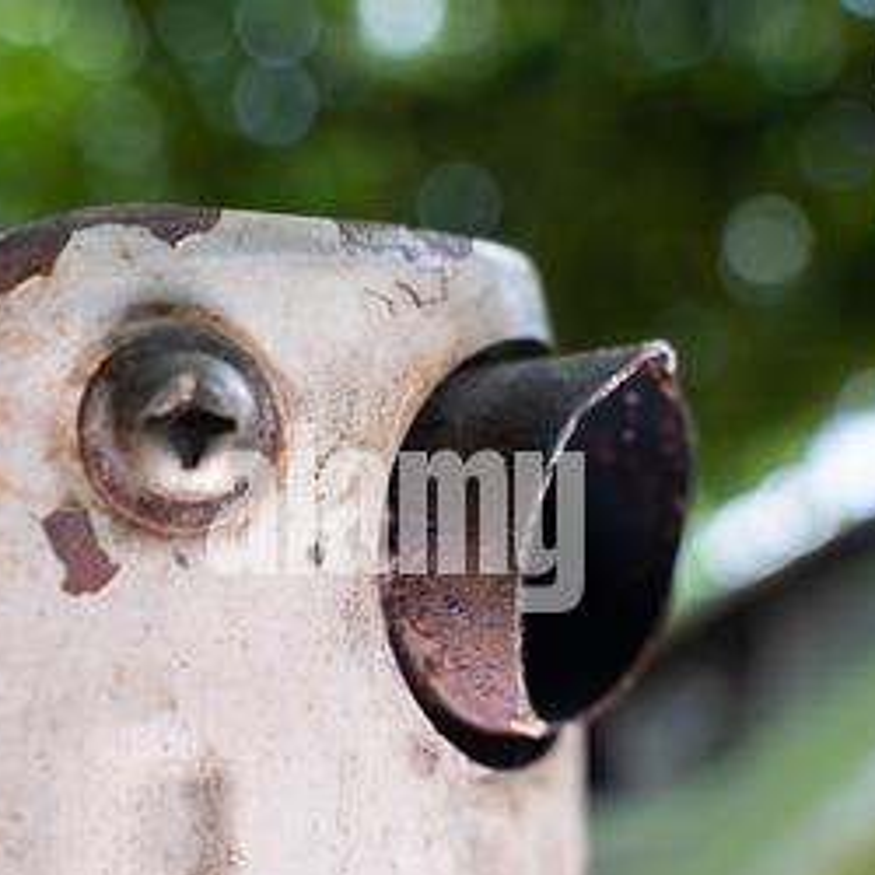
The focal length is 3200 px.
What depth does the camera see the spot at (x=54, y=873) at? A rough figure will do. 0.19 metres
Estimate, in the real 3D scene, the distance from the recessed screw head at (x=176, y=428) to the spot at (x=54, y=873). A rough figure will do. 0.03 metres
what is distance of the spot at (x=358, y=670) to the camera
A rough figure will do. 0.20 metres
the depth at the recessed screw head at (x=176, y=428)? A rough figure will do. 0.19 metres
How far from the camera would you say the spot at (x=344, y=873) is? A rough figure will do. 0.20 metres
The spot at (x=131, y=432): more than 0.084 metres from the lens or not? Yes
